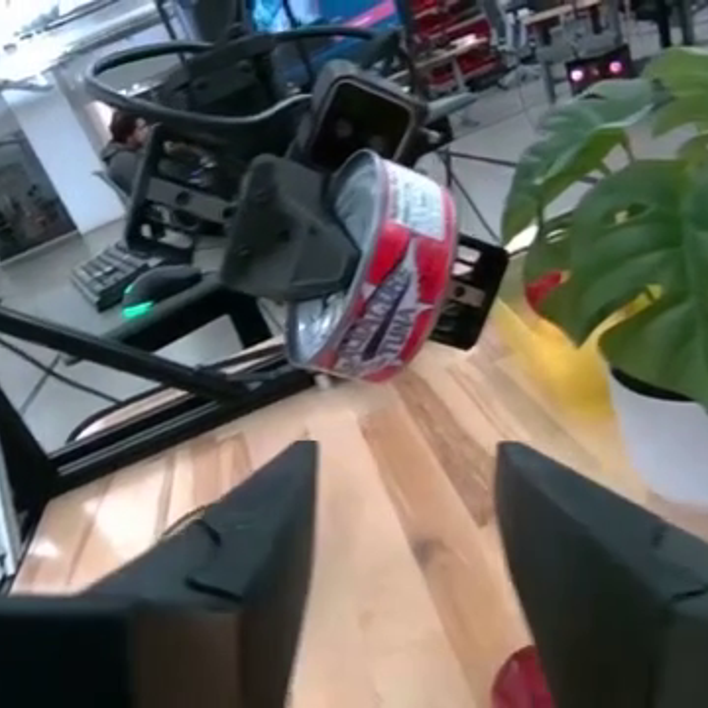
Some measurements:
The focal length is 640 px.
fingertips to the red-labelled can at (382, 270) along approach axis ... 4.4 inches
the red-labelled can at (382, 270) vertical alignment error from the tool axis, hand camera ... 0.3 inches up
